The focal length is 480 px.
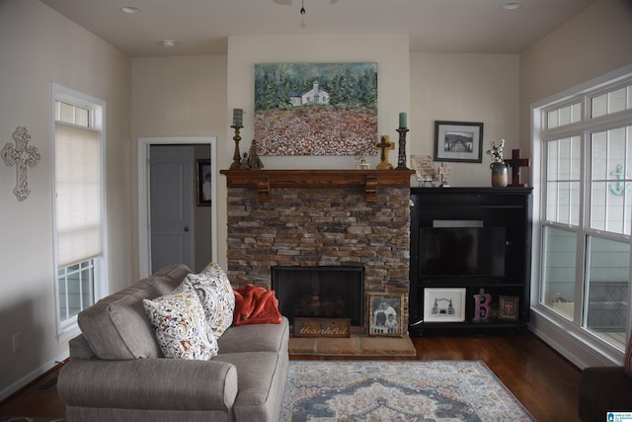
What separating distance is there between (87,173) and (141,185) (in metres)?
0.90

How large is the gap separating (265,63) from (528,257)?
3113 millimetres

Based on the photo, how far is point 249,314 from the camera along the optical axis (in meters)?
3.33

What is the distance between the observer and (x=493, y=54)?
5004 millimetres

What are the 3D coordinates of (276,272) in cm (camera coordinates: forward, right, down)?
(461, -37, 59)

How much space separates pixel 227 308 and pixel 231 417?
101 cm

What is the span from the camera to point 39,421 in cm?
292

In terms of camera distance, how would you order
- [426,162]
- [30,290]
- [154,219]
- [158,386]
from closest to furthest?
[158,386], [30,290], [426,162], [154,219]

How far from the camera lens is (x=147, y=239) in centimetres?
530

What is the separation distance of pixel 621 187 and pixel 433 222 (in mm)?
1847

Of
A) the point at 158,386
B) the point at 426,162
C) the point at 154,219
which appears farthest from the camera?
the point at 154,219

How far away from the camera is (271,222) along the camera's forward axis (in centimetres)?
454

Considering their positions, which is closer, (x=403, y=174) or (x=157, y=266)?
(x=403, y=174)

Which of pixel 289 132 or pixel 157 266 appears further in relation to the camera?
pixel 157 266

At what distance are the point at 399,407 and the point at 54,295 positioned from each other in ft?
9.07

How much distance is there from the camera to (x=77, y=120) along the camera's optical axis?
4.26 meters

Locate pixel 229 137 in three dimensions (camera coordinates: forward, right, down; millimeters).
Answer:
(4535, -816, -690)

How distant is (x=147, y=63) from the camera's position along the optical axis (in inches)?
204

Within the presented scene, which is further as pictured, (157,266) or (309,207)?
(157,266)

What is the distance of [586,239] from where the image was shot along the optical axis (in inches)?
153

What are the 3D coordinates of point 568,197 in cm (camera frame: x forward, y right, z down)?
(421, 221, -12)

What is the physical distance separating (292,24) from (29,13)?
201 cm

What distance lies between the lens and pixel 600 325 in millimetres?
3688
